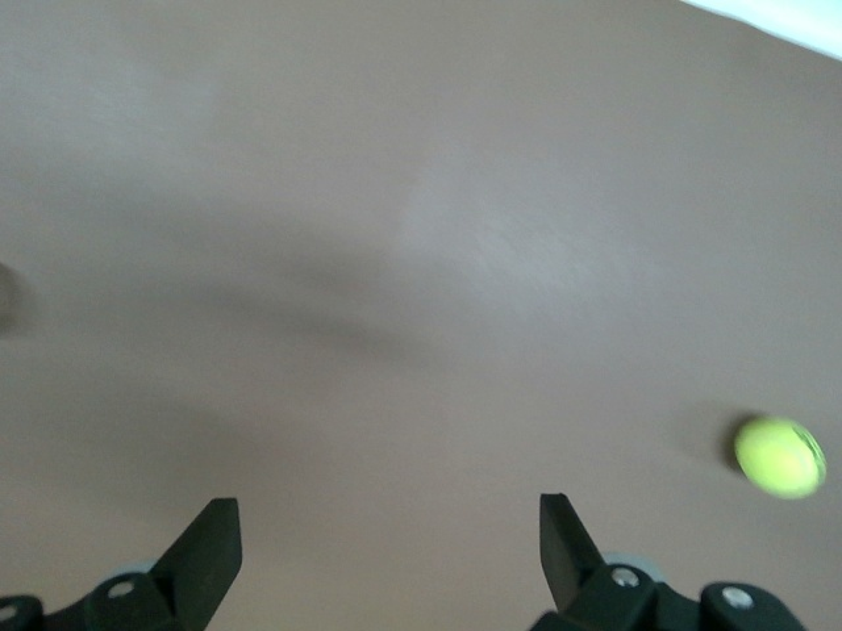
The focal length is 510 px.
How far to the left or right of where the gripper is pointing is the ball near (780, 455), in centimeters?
right by 33
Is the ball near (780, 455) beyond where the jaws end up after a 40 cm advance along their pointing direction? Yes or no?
no
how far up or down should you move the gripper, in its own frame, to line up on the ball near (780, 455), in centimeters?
down by 10
